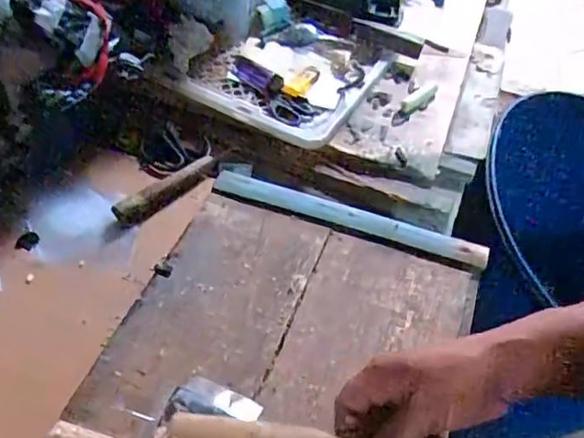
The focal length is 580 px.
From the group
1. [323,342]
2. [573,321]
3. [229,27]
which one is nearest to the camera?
[573,321]

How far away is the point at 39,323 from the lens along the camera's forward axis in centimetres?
58.7

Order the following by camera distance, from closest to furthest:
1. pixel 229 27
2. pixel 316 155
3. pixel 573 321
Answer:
pixel 573 321
pixel 316 155
pixel 229 27

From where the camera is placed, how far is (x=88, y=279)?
62.6 cm

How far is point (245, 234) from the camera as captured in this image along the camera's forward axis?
0.64m

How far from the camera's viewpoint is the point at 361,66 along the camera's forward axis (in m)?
0.93

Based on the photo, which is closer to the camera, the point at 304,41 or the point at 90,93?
the point at 90,93

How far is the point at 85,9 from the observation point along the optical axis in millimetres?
664

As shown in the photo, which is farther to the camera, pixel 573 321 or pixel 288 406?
pixel 288 406

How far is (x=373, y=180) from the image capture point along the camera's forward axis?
768 millimetres

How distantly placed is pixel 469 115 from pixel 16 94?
0.63m

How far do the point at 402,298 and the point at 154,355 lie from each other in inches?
10.00

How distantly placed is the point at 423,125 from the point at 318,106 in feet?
0.52

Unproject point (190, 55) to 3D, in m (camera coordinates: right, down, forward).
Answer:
(-0.147, -0.235, 0.841)

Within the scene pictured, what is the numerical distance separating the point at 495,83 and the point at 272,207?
0.53 metres

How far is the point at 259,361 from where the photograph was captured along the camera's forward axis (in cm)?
52.5

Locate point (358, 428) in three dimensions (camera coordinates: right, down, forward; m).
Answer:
(0.050, 0.156, 0.422)

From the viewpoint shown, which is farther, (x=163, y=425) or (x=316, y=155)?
(x=316, y=155)

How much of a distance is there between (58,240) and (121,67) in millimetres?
229

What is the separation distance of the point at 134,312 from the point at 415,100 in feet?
1.76

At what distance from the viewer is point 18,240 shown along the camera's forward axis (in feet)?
2.11

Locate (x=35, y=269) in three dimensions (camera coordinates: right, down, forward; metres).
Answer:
(-0.280, 0.055, 0.623)

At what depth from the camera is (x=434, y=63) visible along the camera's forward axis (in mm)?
961
